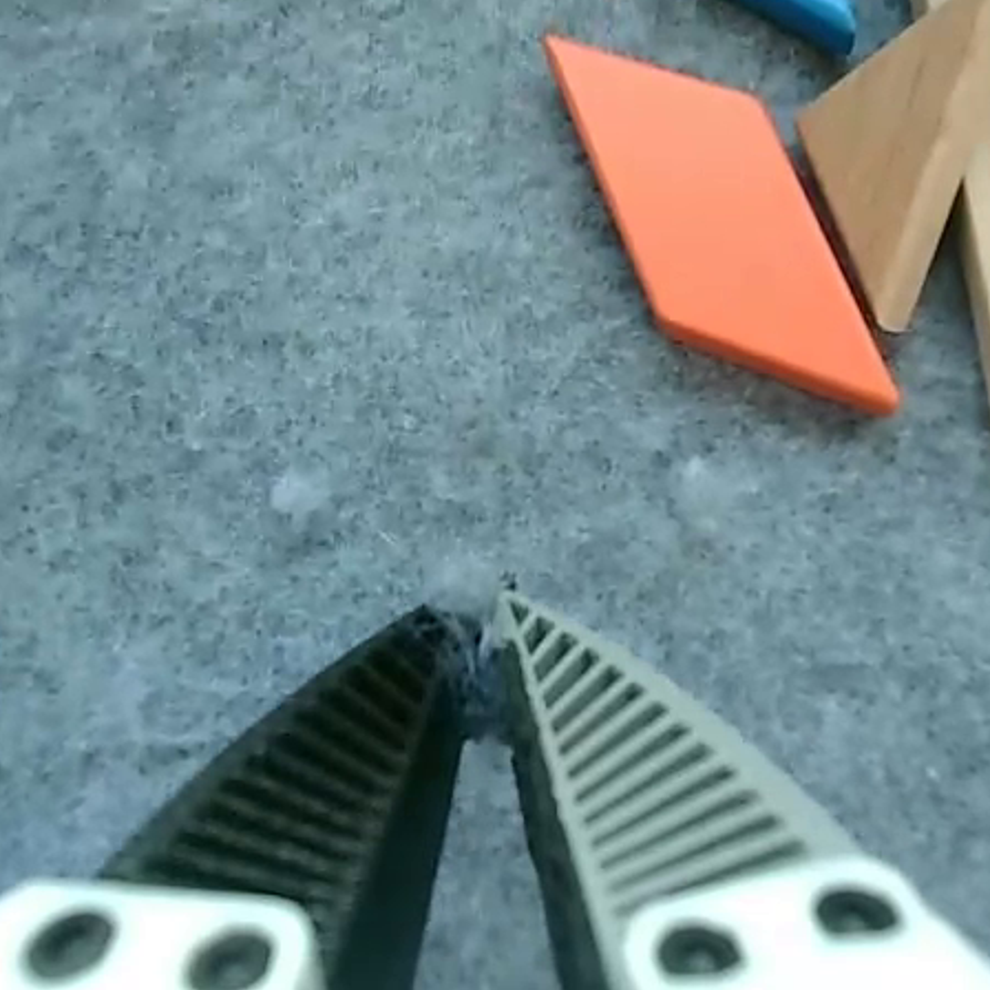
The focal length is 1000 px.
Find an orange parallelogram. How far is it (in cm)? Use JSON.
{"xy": [717, 206], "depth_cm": 14.3}
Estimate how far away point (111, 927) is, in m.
0.075
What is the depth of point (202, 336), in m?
0.166
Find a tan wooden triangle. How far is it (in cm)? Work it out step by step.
Pixel: (915, 131)
Opposite edges: (830, 89), (975, 148)
Apparent size = √((975 - 830)² + (148 - 89)²) = 157 px
Physical size ≈ 2.2 cm
Distance = focal length · physical size / apparent size = 1000 · 2.2 / 157 = 14.0 cm
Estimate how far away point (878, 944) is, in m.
0.071
